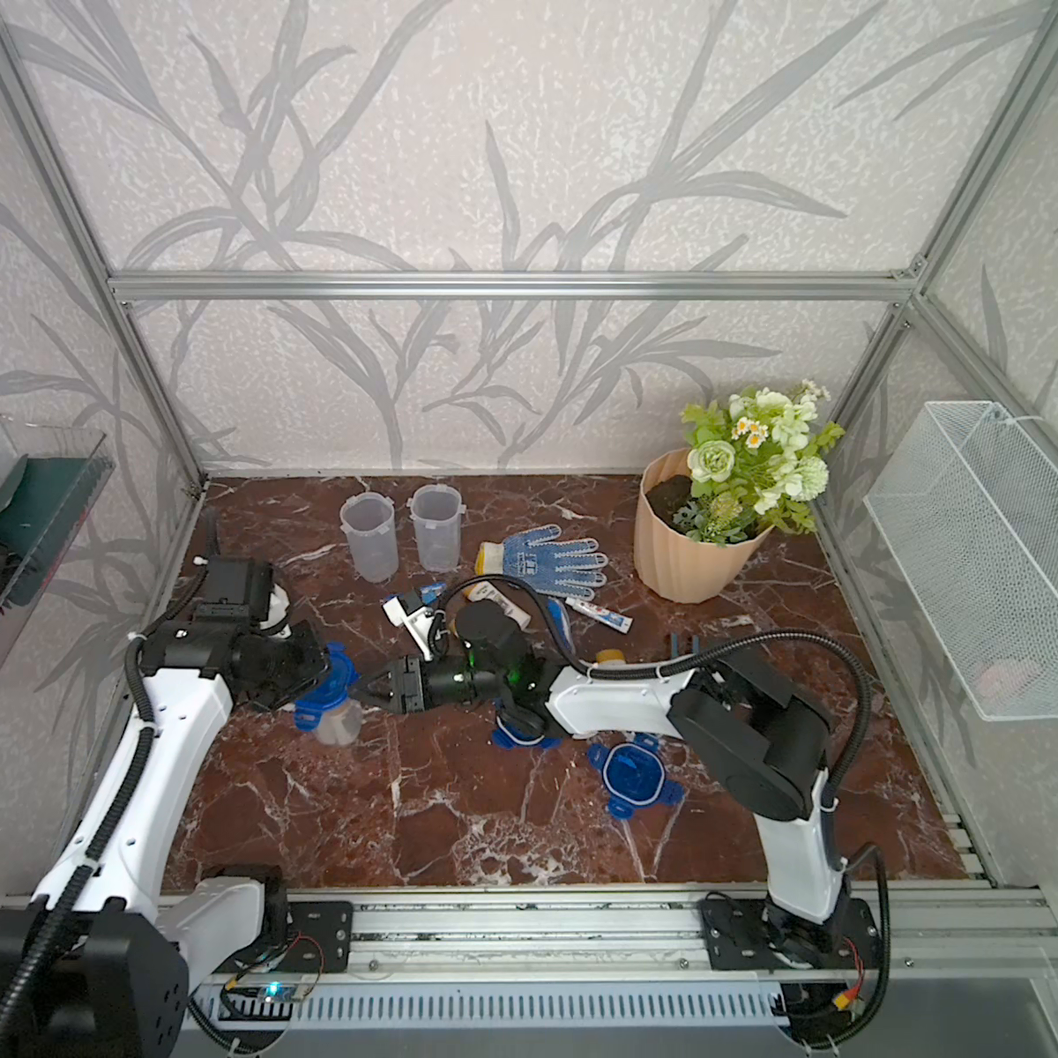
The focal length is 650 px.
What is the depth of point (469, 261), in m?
0.96
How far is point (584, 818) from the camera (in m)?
0.84
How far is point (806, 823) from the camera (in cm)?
52.4
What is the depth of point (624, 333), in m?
1.06
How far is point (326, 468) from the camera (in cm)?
127.4
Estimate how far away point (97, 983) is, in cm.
37.7
